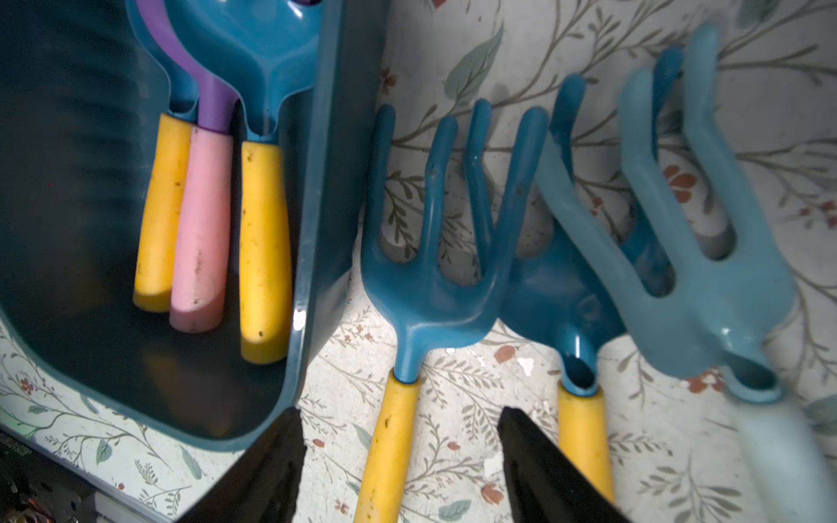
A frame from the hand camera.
the yellow handle at (388, 462) to the pink handle at (199, 286) dist (m) ... 0.131
the pink handle at (199, 286) tip-to-tip length (m) ... 0.098
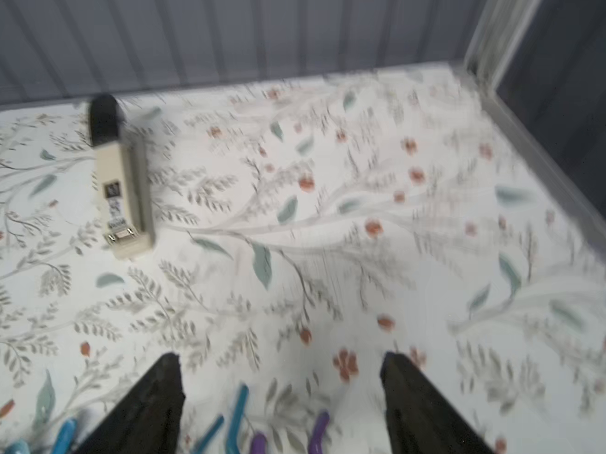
the cream stapler at (120, 158) tip-to-tip length (m) ... 0.157
